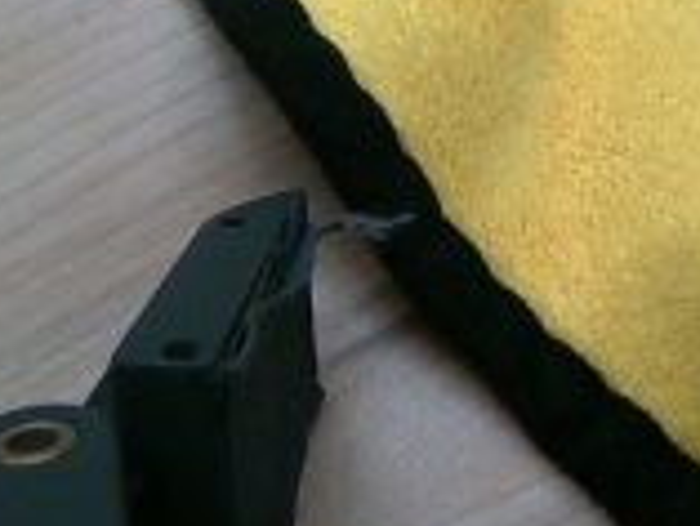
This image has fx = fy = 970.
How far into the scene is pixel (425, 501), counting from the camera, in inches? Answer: 4.1 in or so.
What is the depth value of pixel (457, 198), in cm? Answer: About 12.0 cm.
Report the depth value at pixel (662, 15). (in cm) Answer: Roughly 13.0 cm from the viewpoint.
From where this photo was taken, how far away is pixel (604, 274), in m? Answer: Roughly 0.113 m.
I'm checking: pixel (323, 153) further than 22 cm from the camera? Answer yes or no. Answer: no
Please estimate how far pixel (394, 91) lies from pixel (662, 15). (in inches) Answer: roughly 1.5 in
